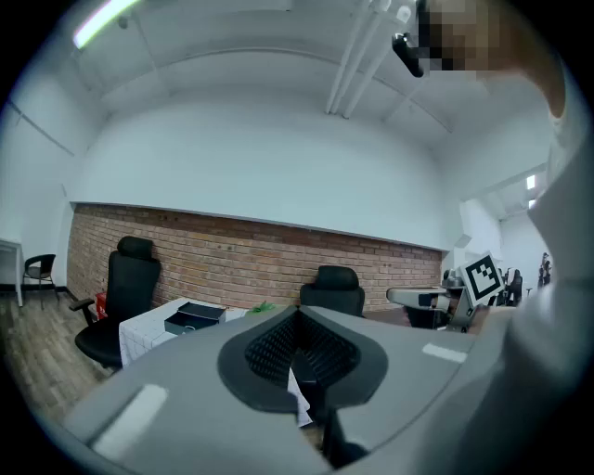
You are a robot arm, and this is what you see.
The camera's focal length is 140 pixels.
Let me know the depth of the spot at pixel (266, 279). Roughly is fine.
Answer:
1009 mm.
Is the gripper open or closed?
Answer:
Closed or nearly closed
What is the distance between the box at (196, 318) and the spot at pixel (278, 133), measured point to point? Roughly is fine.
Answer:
1487 mm.
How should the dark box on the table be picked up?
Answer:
Grip it gently by a side wall and keep it level so that anything inside doesn't spill.
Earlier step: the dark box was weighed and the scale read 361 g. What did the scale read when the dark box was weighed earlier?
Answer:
The scale read 361 g.
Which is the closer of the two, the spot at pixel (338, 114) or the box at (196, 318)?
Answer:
The box at (196, 318).
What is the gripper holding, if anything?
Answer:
The gripper doesn't appear to be holding anything, though something white shows in the gap between its fingers.
